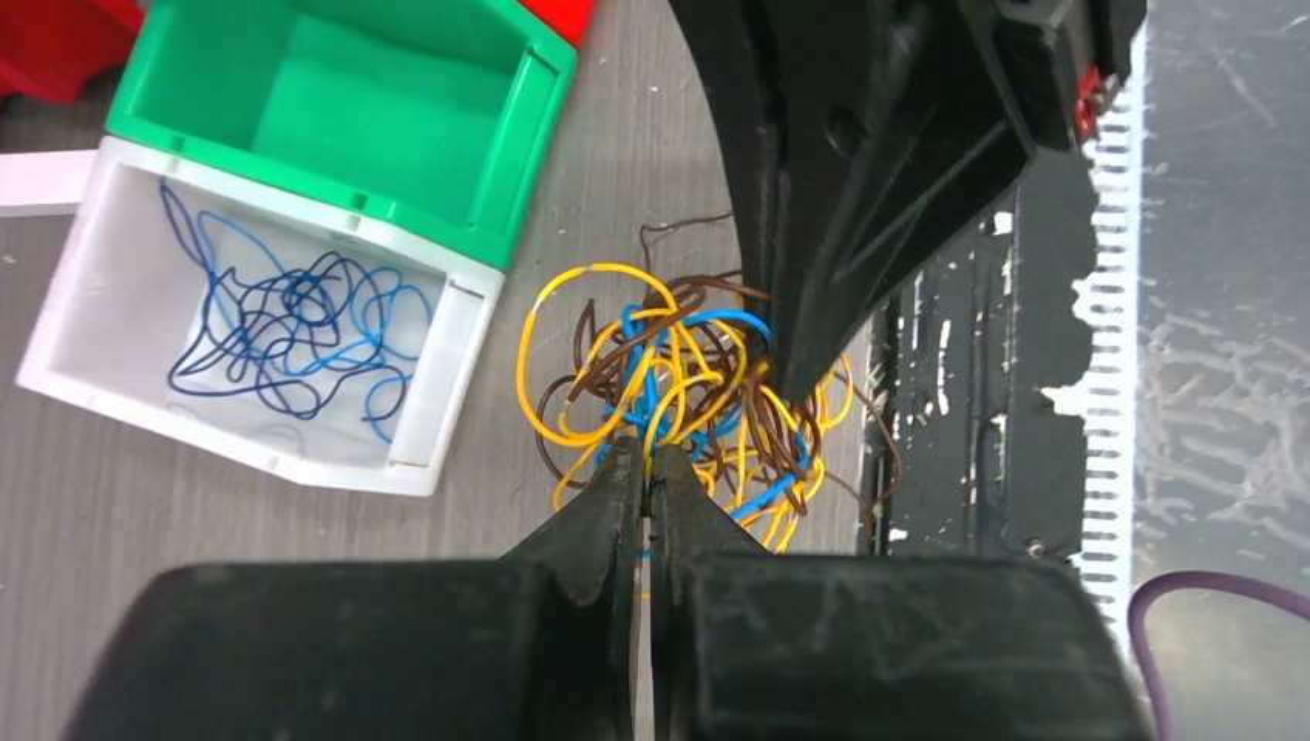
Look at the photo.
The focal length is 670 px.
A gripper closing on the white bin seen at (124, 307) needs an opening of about 12 centimetres.
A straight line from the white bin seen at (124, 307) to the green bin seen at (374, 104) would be 16 centimetres long.
